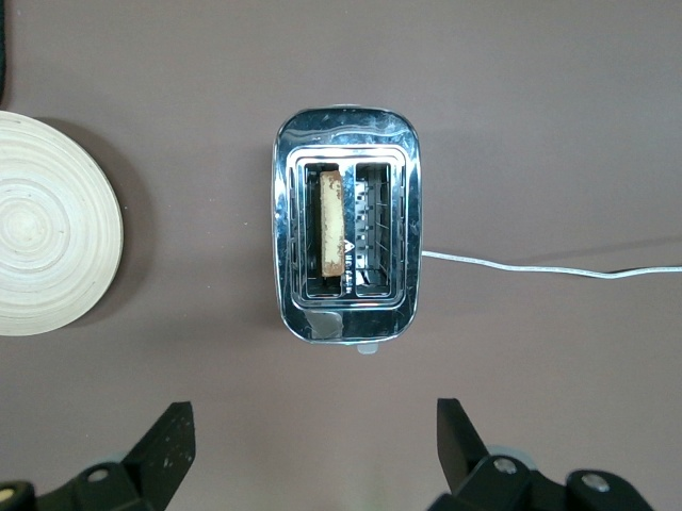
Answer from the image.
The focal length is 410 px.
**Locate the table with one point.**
(315, 421)

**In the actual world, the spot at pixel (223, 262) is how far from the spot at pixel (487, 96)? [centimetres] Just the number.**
45.1

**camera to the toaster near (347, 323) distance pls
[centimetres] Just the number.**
44.1

